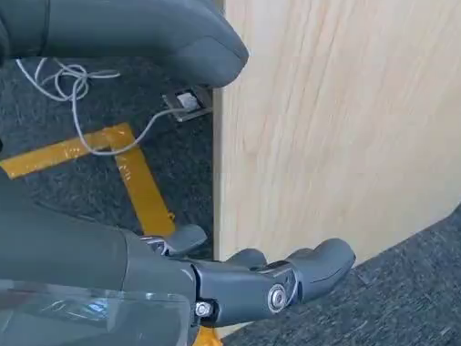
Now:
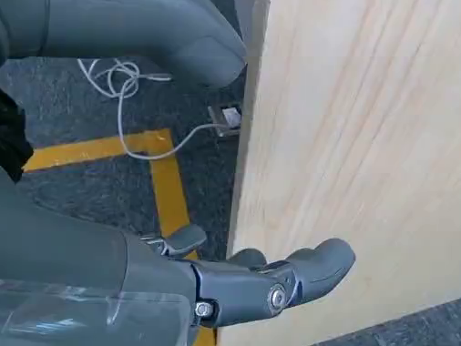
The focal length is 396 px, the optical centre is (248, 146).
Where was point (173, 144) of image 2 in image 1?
[134, 136]
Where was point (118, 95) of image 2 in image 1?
[70, 97]
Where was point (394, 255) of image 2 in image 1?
[362, 181]
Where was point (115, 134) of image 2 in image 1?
[74, 136]
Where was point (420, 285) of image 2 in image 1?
[390, 215]
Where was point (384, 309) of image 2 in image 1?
[361, 245]
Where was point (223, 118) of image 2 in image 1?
[179, 103]
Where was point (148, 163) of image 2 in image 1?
[113, 158]
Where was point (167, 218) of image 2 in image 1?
[142, 208]
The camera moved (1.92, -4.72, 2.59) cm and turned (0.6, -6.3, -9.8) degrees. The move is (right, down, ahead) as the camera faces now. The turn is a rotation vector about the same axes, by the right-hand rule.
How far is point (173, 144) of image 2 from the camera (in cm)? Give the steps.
In image 1: (134, 136)
Lens distortion: small
With the camera's turn undone = (134, 136) rotated by (-0.6, 6.3, 9.8) degrees = (183, 125)
Shift in y = 125 - 144 = -19 px
Pixels from centre = 125 - 146 = -21 px
Depth = (focal length * move down - pixels from centre * move ahead) / shift = (396 * (-4.72) - (-21) * 2.59) / (-19) = (-1869.12 - (-54.39)) / (-19) = -1814.73 / (-19) = 95.5 cm
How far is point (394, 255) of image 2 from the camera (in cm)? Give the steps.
In image 1: (362, 181)
Lens distortion: small
With the camera's turn undone = (362, 181) rotated by (-0.6, 6.3, 9.8) degrees = (402, 210)
Shift in y = 210 - 255 = -45 px
Pixels from centre = 210 - 146 = 64 px
Depth = (focal length * move down - pixels from centre * move ahead) / shift = (396 * (-4.72) - 64 * 2.59) / (-45) = (-1869.12 - 165.76) / (-45) = -2034.88 / (-45) = 45.2 cm
